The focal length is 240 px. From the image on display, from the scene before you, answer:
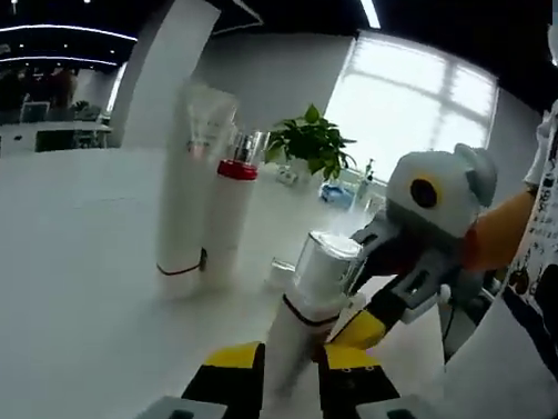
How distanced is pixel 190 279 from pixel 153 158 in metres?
0.70

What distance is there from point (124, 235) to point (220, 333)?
19.5 centimetres

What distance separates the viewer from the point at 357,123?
2191mm

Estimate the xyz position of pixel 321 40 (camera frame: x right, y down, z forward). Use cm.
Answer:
(45.5, -197.0, 215.8)

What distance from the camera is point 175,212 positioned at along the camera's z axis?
0.527 ft

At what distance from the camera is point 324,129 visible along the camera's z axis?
99.0 cm

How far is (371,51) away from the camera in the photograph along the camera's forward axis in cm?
201.5

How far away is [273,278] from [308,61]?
2666mm

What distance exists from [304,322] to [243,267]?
7.70 inches

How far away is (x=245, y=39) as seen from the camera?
8.347 ft

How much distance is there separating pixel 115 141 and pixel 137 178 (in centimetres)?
224.1

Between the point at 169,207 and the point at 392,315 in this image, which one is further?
the point at 169,207

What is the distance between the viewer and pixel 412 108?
1.91 meters

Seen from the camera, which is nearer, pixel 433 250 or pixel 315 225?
pixel 433 250

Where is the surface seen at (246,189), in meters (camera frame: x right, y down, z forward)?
(-0.029, -0.018, 0.212)

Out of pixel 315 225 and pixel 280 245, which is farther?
pixel 315 225

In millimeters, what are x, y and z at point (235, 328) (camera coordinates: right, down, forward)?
(-40, 105, 187)

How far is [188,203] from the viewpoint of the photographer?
165 mm

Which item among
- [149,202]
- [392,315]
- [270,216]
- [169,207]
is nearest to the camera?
[392,315]

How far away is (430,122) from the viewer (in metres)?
1.83

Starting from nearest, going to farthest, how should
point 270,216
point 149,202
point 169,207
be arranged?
1. point 169,207
2. point 149,202
3. point 270,216

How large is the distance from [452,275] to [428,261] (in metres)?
0.02

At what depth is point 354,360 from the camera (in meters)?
0.08
